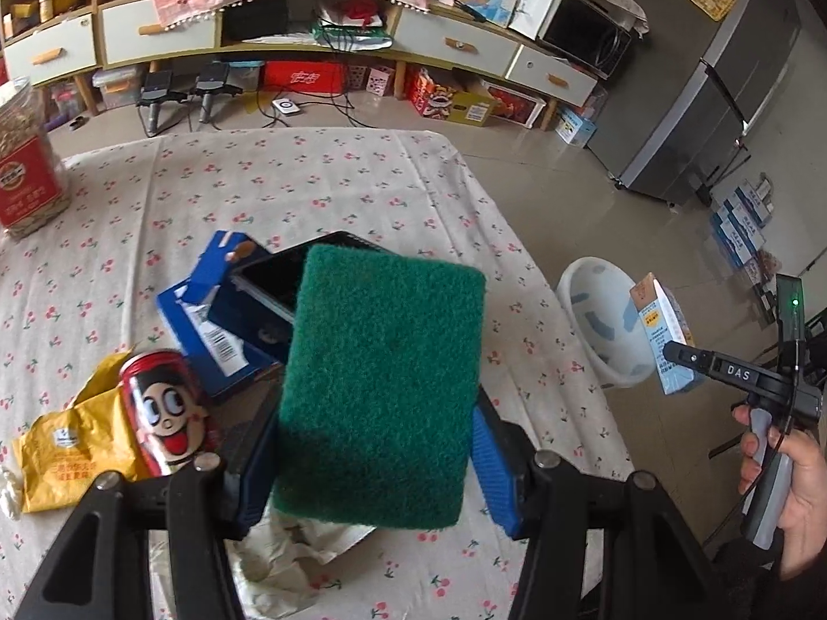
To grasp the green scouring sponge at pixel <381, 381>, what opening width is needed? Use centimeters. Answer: 5.5 cm
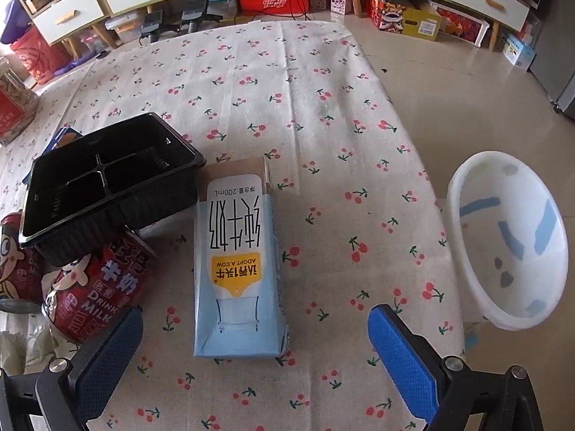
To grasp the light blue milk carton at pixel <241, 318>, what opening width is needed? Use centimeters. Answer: 4.6 cm
